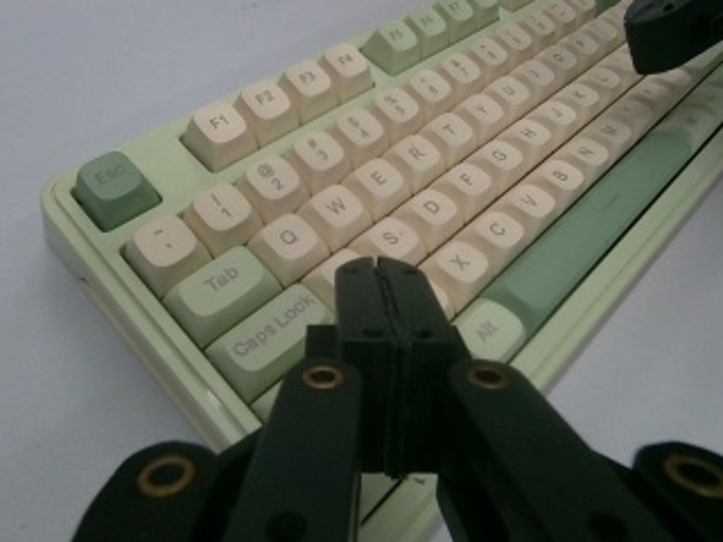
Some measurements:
(1) For this image, is the camera closer to the spot at (371, 342) or not, when compared with the spot at (579, 409)? Format: JSON
Solution: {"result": true}
(2) which is deeper the spot at (64, 287) or the spot at (256, 299)
Format: JSON
Solution: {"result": "spot at (64, 287)"}
(3) Has the spot at (692, 100) got more than 10 centimeters of space between it and the camera? Format: JSON
Solution: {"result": true}
(4) Distance of the spot at (251, 206) from the lens, in cm? Format: JSON
Solution: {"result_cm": 14.2}
(5) Estimate depth: the spot at (46, 235). Use cm. Format: JSON
Solution: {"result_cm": 16.0}
